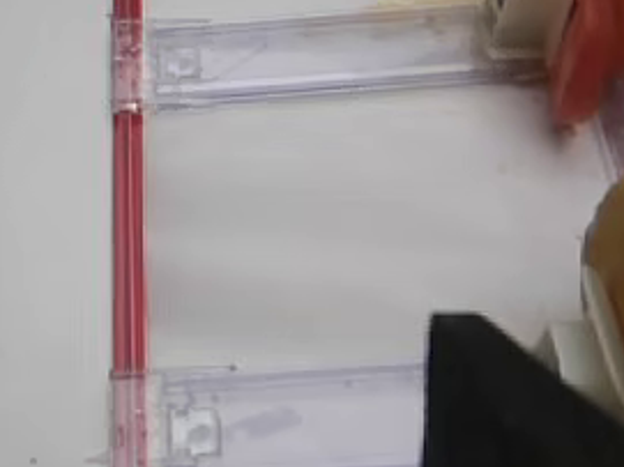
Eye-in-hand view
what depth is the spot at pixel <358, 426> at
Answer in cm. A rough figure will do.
34 centimetres.

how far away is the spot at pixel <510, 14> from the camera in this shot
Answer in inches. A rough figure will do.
15 inches.

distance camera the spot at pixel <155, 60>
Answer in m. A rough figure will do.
0.40 metres.

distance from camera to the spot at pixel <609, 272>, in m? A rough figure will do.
0.31 metres.

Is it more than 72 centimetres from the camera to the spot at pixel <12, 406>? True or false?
False.

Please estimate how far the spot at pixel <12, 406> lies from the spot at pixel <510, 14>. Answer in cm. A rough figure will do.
20 centimetres.

